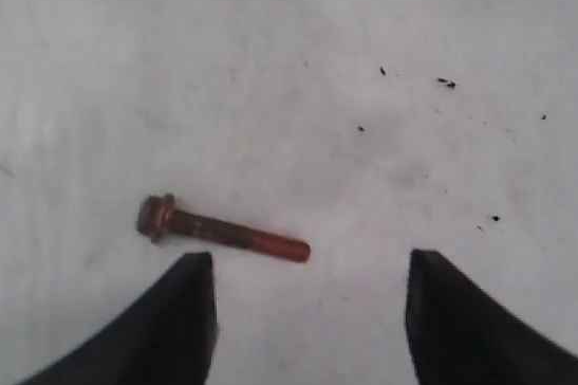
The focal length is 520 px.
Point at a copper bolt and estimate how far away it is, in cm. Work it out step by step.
Location: (222, 230)
Edge pixels: (138, 215), (281, 234)
Span in the image = sqrt((281 - 138)**2 + (234 - 215)**2) = 144 px
Physical span ~ 6.3 cm
Distance from the camera = focal length * physical span / span in the image = 520 * 6.3 / 144 = 22.8 cm
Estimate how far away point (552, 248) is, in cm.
30.0
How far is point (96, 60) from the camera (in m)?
0.218
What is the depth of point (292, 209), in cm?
24.2
